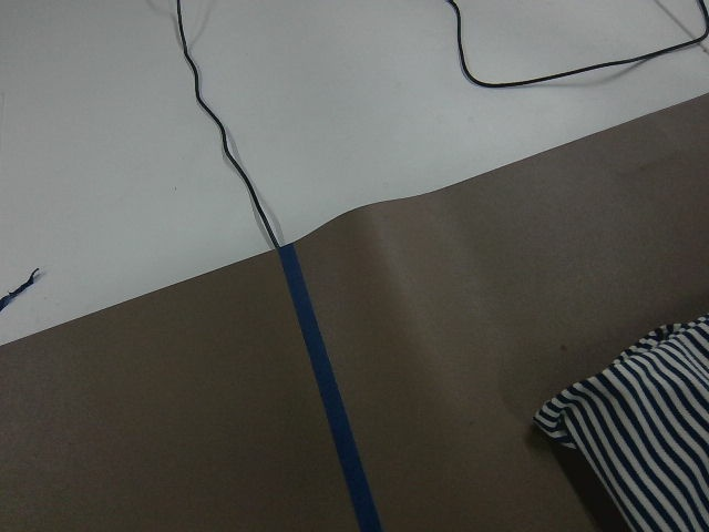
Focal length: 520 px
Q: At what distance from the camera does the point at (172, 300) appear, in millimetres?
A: 309 millimetres
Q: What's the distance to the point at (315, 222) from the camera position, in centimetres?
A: 44.7 centimetres
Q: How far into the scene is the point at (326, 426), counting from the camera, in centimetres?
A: 26.3 centimetres
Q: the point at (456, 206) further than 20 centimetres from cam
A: yes
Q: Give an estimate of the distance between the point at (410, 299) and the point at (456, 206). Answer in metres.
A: 0.067 metres
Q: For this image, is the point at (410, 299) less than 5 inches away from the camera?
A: no
